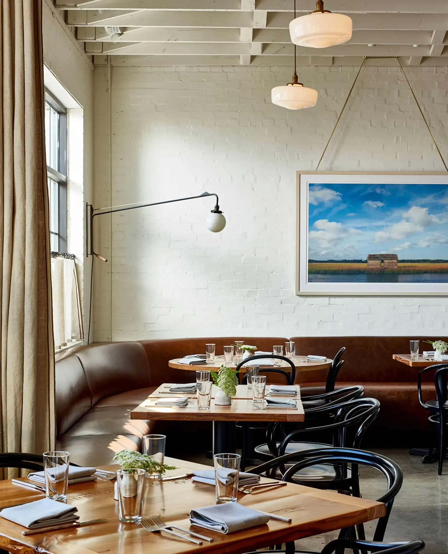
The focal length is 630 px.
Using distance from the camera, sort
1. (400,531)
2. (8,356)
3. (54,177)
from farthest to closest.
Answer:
(54,177) > (400,531) > (8,356)

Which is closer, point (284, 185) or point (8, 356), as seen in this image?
point (8, 356)

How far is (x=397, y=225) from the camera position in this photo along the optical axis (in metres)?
6.51

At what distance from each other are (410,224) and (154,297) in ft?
9.03

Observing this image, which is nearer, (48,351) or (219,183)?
(48,351)

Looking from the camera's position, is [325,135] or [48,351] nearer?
[48,351]

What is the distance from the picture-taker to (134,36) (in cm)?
584

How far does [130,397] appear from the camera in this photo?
5.27m

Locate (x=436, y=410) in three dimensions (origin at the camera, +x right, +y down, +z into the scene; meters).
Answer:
(1.68, 1.06, 4.98)

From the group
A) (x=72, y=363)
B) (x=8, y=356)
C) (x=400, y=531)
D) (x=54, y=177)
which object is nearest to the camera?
(x=8, y=356)

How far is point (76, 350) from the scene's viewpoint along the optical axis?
5.11m

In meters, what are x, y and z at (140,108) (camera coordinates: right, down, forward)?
(-0.87, -1.75, 6.51)

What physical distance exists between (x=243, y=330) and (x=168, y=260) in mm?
1056

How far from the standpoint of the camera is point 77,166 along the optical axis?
5.99 metres

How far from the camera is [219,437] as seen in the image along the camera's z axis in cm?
358

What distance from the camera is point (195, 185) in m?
6.49

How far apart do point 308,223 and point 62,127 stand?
260 centimetres

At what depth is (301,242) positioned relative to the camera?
6.48m

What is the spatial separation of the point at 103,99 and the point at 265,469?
5.20 m

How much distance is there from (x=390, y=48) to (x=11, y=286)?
487 cm

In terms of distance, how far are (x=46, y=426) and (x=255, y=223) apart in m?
3.92

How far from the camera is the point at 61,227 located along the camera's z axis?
19.4 feet

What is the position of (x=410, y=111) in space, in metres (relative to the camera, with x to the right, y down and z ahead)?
(1.94, -1.72, 6.53)
